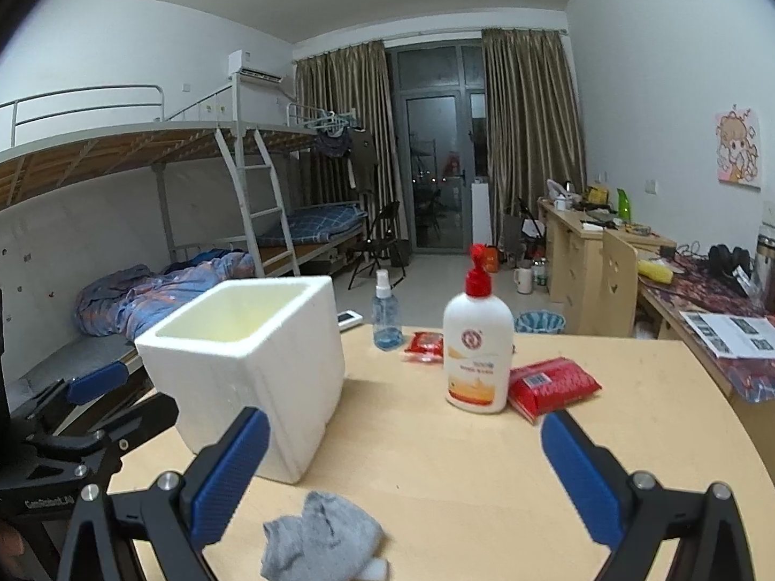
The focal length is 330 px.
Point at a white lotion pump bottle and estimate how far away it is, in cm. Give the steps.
Pixel: (478, 351)
Edges: (443, 330), (514, 328)
Size in pixels = √((514 − 443)² + (330 − 328)²) = 71 px
True size ≈ 7.8 cm
Depth = focal length × true size ÷ size in pixels = 330 × 7.8 ÷ 71 = 36.3 cm
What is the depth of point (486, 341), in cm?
33.3
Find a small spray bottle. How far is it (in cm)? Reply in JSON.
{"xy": [386, 316], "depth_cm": 51.9}
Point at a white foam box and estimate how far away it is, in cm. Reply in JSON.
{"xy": [248, 358], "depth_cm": 22.7}
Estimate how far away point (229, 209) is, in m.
2.766
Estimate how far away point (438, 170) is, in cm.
355.7
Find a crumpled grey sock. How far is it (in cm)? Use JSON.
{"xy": [321, 550], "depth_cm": 20.4}
